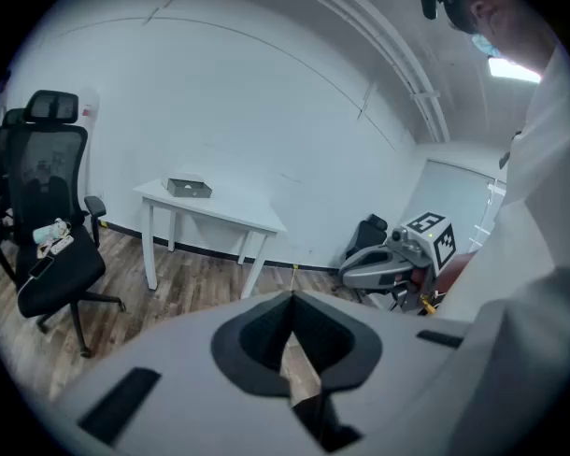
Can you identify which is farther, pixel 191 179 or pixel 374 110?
pixel 374 110

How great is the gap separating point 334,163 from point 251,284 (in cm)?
147.0

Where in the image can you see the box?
(189, 186)

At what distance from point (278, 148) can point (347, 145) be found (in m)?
0.809

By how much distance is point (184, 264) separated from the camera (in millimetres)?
1163

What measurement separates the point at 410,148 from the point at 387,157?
0.767m

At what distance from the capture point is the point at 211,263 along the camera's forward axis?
134.6cm

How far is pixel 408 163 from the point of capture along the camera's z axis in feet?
6.019

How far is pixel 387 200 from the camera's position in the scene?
79.00 inches

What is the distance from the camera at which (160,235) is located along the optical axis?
1.133 m

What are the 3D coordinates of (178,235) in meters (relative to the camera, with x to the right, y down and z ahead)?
(-1.053, 0.075, 1.208)

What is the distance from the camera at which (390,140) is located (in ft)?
4.923

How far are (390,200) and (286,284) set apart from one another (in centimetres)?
216.2

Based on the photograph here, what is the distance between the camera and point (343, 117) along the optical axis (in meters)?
1.202

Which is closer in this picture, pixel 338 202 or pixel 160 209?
pixel 160 209

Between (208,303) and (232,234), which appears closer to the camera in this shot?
(208,303)

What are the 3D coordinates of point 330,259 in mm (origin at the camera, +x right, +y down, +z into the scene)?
(720, 505, 2159)

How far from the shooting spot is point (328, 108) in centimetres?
112.4
